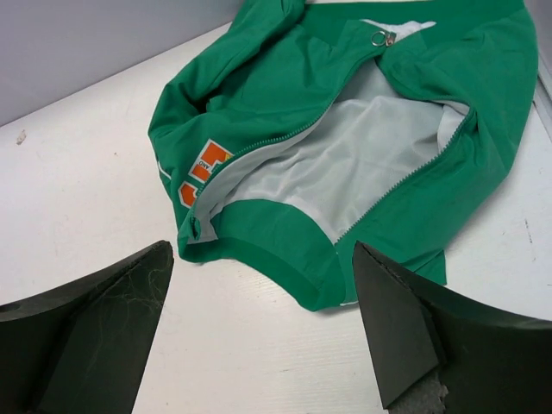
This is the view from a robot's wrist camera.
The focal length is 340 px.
Is it more than 20 cm from the camera to the green hem at (285, 267)? Don't guess: give "N/A" if it isn't shown. -> yep
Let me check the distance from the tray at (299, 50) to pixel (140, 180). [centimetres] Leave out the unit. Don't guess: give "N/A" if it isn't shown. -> N/A
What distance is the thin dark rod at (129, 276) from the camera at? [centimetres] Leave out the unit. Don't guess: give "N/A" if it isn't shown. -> N/A
